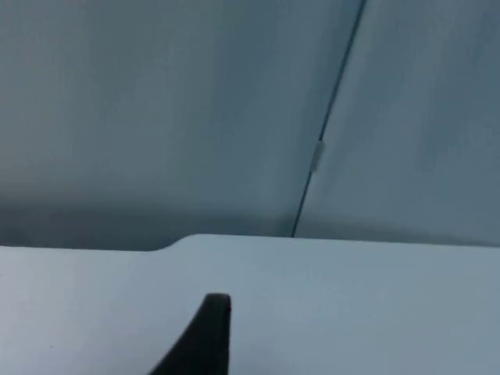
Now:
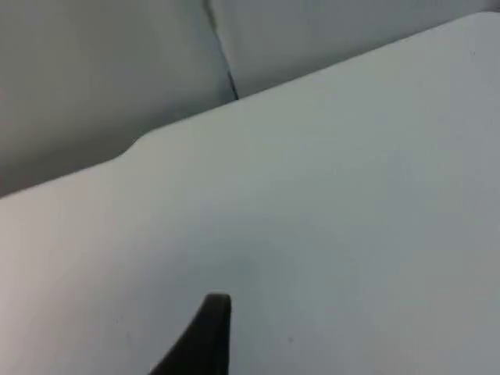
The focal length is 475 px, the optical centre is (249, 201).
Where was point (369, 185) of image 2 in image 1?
out of view
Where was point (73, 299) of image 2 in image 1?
out of view
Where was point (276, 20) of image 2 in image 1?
[369, 185]
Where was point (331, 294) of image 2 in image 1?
out of view
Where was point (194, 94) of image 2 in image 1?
[259, 212]
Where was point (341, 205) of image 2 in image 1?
out of view
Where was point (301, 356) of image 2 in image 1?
out of view
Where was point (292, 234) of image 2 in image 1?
out of view
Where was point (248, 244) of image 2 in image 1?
out of view
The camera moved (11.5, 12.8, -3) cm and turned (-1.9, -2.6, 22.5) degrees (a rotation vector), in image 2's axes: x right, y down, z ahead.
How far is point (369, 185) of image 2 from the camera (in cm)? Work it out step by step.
In image 1: out of view, so can't triangulate
Depth ≈ 48.2 cm
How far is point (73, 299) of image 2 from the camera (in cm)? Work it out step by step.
In image 1: out of view, so can't triangulate
Depth ≈ 46.2 cm
